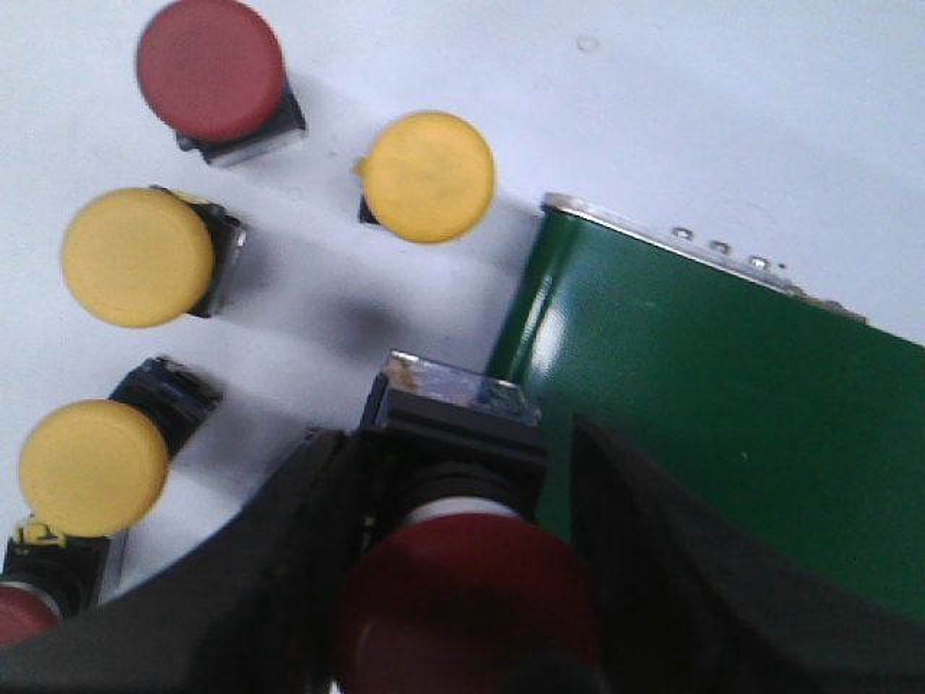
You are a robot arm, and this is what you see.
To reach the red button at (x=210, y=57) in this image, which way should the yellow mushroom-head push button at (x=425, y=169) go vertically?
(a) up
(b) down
(a)
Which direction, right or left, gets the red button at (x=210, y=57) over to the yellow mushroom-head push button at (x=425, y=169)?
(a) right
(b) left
(a)
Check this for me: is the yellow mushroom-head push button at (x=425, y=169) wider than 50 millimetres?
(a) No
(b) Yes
(a)
